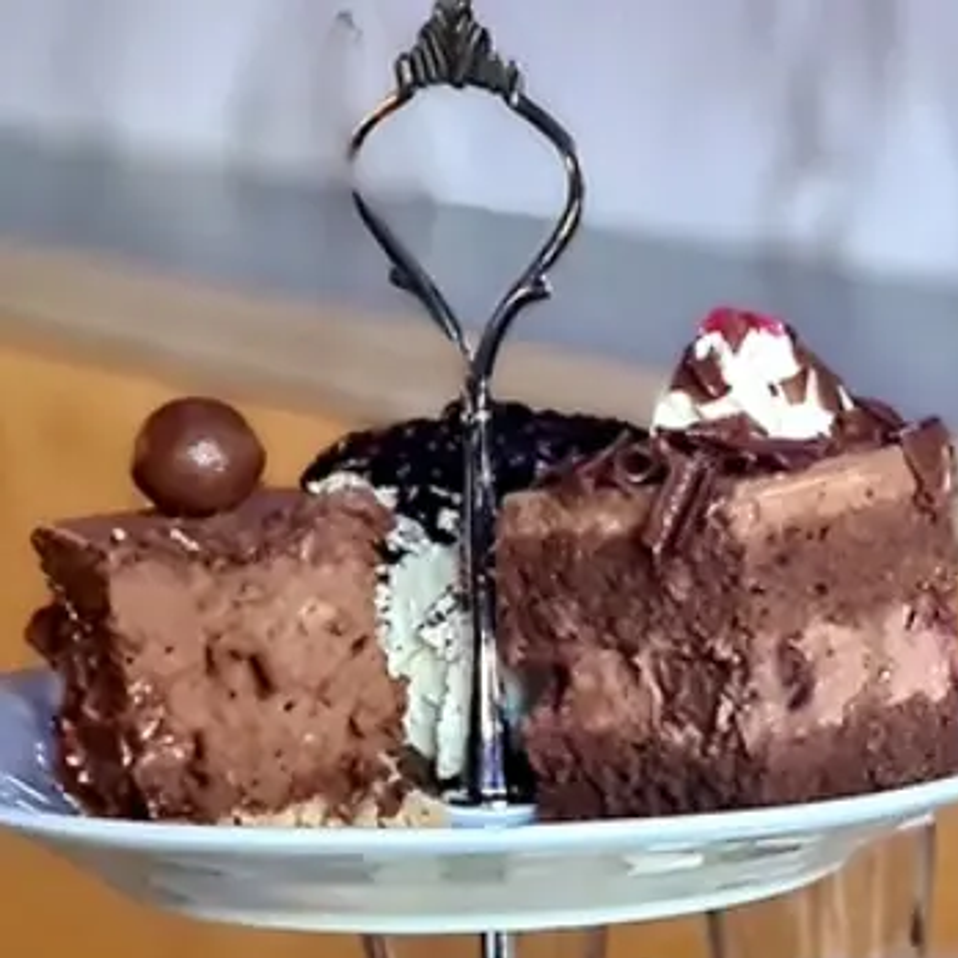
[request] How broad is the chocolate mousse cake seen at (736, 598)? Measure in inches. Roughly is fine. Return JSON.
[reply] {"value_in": 3}
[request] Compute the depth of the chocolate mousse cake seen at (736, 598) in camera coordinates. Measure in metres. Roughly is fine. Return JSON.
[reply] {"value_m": 0.73}
